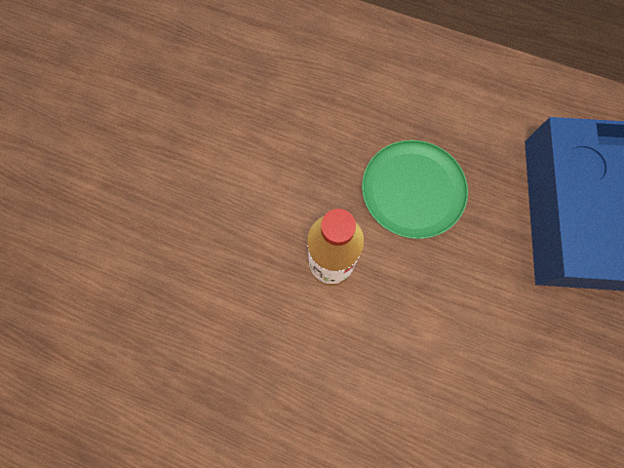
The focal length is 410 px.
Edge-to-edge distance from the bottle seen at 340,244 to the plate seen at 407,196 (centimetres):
5.0
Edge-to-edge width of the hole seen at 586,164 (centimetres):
4.7
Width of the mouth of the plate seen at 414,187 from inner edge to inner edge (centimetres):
13.3
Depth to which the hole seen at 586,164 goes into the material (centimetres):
0.3
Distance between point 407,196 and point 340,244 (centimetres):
21.3
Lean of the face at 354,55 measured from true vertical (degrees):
90
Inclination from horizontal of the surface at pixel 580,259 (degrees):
0
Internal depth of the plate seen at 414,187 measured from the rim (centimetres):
1.0
